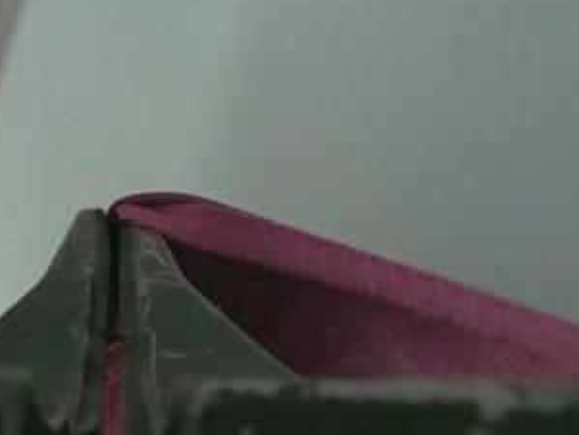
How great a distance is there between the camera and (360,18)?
45.0 centimetres

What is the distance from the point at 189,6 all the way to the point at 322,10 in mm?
81

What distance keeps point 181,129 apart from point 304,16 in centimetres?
9.3

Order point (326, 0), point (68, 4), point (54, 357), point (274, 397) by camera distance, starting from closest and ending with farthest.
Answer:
point (274, 397), point (54, 357), point (326, 0), point (68, 4)

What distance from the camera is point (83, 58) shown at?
0.497 m

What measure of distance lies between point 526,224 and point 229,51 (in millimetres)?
181

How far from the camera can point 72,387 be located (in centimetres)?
7.1

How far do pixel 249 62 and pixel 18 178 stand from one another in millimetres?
160

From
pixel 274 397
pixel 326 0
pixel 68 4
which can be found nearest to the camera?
pixel 274 397

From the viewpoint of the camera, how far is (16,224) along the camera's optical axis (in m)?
0.485

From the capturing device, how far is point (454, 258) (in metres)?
0.411

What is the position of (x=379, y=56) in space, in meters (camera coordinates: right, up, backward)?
(0.046, 0.084, -0.442)

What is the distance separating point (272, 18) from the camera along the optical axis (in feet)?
1.526

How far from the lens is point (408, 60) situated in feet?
1.432

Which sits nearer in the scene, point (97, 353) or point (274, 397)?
point (274, 397)

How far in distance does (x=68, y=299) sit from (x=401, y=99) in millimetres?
352

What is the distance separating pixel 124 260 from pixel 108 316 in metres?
0.019

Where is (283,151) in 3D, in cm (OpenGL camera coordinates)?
(-0.4, 3.6, -44.6)

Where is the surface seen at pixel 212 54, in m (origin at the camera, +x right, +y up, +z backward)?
(-0.044, 0.093, -0.470)

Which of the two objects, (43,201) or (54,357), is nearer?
(54,357)

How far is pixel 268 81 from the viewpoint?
457 mm

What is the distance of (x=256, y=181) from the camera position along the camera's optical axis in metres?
0.446

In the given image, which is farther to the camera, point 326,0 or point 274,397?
point 326,0
